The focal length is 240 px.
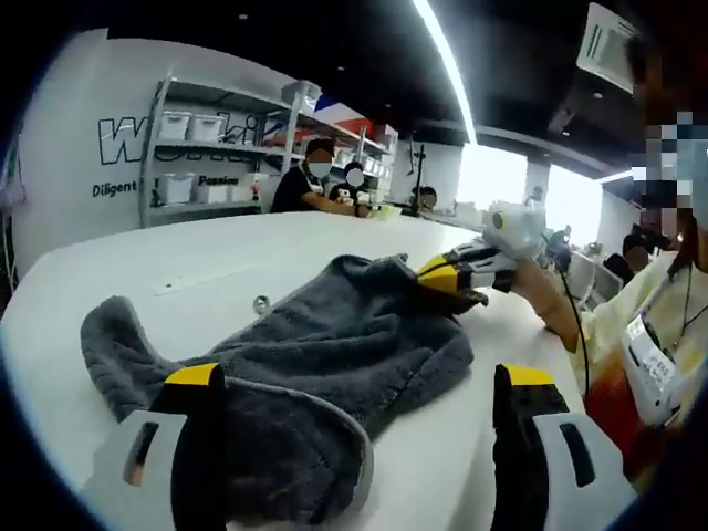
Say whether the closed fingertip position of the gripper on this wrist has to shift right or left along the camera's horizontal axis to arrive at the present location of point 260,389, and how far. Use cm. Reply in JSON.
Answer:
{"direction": "left", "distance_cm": 5.5}

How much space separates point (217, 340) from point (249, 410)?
5.82 inches

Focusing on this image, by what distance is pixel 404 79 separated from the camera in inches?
110.72

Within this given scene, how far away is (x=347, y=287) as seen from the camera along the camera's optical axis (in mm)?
385

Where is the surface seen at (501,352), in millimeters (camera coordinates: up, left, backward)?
(-117, -193, -257)

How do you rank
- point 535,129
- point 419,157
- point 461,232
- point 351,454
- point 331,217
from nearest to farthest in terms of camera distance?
point 351,454
point 331,217
point 461,232
point 419,157
point 535,129

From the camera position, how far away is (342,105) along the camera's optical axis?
3801 millimetres

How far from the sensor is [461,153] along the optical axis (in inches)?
207.36

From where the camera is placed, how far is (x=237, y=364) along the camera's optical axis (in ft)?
0.48

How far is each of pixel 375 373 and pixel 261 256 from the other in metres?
0.40

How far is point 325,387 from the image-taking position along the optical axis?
0.14 m

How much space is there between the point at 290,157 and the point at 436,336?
2522 mm

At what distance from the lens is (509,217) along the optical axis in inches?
9.72

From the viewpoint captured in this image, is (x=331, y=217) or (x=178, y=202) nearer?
(x=331, y=217)

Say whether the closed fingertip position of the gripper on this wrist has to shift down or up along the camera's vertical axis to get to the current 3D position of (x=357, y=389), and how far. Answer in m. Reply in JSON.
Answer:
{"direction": "down", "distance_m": 0.037}

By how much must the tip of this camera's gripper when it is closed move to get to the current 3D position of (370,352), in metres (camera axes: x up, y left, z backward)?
(-0.033, -0.014, -0.092)

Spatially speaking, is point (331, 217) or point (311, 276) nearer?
point (311, 276)

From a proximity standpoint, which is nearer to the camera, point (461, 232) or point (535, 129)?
point (461, 232)

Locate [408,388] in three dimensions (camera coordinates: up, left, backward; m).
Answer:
(-0.101, -0.041, -0.170)

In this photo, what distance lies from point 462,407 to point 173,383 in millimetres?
220

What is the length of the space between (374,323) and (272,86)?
348.7 cm

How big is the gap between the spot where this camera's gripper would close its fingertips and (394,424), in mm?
89

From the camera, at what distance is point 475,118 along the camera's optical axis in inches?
148.48

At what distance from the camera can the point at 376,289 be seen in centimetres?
33.7

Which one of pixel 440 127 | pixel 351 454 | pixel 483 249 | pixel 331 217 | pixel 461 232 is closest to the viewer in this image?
pixel 351 454

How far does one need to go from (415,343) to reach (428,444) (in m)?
0.13

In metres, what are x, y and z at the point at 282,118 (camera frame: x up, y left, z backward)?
(1.959, 1.009, -2.581)
